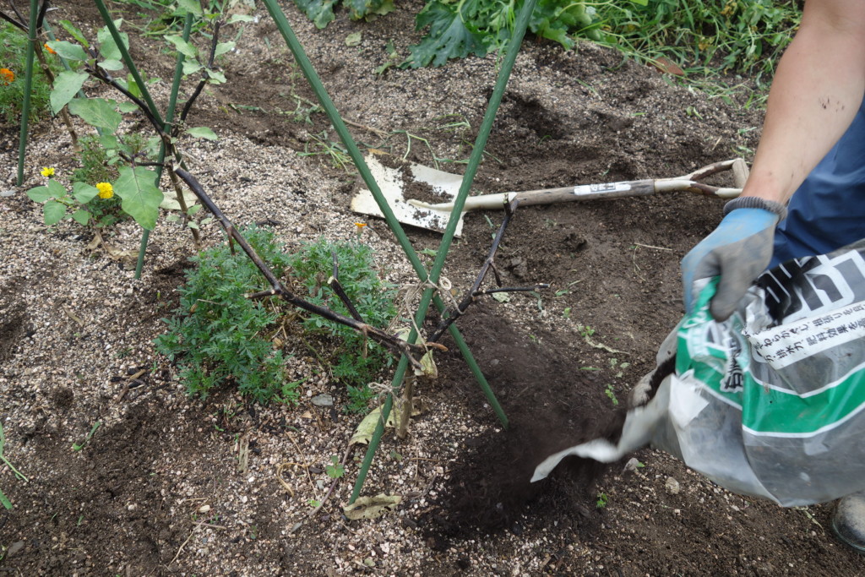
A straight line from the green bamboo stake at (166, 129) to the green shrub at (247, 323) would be thirty-eight centimetres long.
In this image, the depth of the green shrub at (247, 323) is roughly one hundred thirty centimetres.
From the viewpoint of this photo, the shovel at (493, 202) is one hundred eighty-six centimetres away.
